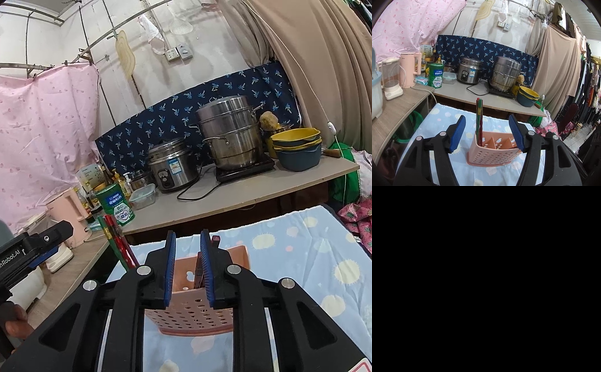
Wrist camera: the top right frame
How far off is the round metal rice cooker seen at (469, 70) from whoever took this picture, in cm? roughly 82.4 cm
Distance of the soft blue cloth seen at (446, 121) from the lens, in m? roughly 0.389 m
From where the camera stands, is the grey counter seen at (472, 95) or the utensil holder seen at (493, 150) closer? the utensil holder
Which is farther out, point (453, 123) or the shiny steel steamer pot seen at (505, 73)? the shiny steel steamer pot seen at (505, 73)
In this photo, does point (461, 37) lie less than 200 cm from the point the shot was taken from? yes
